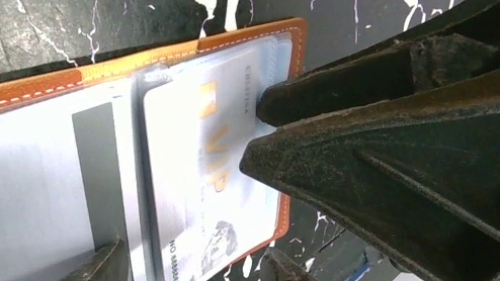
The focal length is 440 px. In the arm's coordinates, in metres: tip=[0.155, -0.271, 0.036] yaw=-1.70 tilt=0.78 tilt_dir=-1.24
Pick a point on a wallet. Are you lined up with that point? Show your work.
Wallet: at (6, 175)
Where the gripper would land if lowered straight down: (165, 235)
Gap right in the picture: about -0.048 m
Gap up in the picture: about 0.040 m
Picture right, in the arm's axes = (cos(yaw), sin(yaw)) = (cos(-1.70), sin(-1.70)) = (-0.129, -0.992)
Picture up, in the arm's axes = (-sin(yaw), cos(yaw)) = (0.992, -0.129)
Move = gap right * picture right + gap up * picture up = -0.048 * (-0.129, -0.992) + 0.040 * (0.992, -0.129) = (0.046, 0.042) m
Goal = tip + move = (0.155, -0.271) + (0.046, 0.042) = (0.201, -0.229) m
Distance to move = sqrt(0.046^2 + 0.042^2) = 0.062 m
Lined up (within 0.02 m)? 0.062 >= 0.02, so no
